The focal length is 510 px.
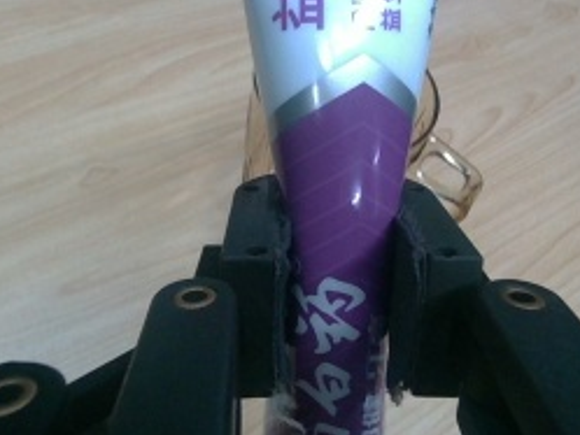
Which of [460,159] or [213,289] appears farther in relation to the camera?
[460,159]

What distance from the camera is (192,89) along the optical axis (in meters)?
0.33

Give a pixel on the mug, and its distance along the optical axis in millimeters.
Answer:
(448, 173), 214 millimeters

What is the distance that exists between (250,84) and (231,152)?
0.191 feet

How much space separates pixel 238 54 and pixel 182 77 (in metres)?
0.04

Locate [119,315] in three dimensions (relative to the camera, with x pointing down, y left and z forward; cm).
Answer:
(4.7, 8.3, 24.5)

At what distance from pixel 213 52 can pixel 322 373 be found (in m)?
0.30

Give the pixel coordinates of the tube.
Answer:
(348, 157)

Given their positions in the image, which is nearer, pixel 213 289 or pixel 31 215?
pixel 213 289

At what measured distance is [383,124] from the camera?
0.08 metres

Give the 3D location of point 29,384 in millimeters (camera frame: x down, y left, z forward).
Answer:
(20, 31, 59)

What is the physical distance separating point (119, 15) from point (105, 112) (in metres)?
0.09

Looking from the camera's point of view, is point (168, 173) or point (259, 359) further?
point (168, 173)

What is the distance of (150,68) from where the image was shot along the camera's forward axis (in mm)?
328

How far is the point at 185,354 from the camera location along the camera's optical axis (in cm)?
6.1

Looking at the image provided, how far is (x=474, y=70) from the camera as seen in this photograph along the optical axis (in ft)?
1.25

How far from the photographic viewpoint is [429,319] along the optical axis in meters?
0.08

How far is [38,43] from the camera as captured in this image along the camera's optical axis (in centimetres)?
32.4

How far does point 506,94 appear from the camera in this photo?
0.37m
